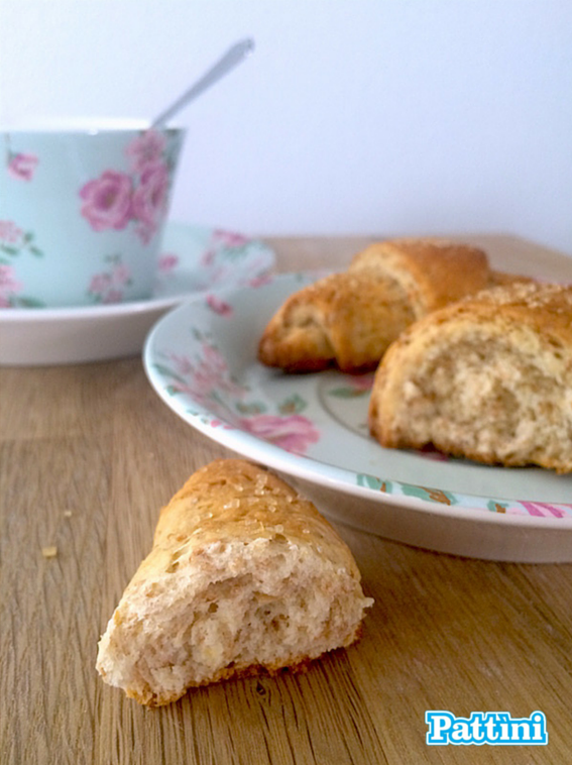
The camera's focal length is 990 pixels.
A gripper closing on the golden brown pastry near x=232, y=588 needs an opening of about 0.062 m.
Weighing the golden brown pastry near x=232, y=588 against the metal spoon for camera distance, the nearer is the golden brown pastry.
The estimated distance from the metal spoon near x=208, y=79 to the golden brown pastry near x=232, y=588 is 0.211 m.
